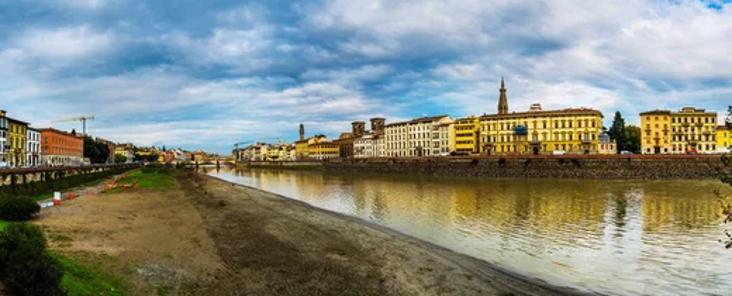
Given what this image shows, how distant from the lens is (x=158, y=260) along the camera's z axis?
14.8 m

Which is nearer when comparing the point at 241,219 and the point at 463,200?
the point at 241,219

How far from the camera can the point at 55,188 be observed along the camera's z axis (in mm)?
51229

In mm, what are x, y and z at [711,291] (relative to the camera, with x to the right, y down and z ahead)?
(11623, 4810, 13519)

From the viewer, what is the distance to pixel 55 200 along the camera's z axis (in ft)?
104

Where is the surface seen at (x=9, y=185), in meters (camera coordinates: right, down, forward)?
(-33.47, 3.55, 39.82)

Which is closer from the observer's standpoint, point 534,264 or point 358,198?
point 534,264

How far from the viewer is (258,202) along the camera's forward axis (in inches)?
1532

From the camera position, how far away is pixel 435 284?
45.2 ft

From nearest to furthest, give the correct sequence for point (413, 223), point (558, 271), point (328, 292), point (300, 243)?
point (328, 292), point (558, 271), point (300, 243), point (413, 223)

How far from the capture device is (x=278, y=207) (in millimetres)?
34933

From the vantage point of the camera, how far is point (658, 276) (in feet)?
50.1

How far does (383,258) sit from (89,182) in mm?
72066

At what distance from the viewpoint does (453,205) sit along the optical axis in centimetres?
3858

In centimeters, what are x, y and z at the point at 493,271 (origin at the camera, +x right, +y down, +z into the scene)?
(485, 469, 1552)

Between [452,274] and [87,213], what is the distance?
76.2 feet

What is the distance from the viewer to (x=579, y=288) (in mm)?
14012

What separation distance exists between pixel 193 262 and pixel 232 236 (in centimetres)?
595

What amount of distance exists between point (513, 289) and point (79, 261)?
13856mm

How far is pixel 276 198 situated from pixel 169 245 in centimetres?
2835

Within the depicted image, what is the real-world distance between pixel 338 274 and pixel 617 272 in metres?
11.0

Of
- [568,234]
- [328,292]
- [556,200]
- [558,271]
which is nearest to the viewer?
[328,292]

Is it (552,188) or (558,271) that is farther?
(552,188)
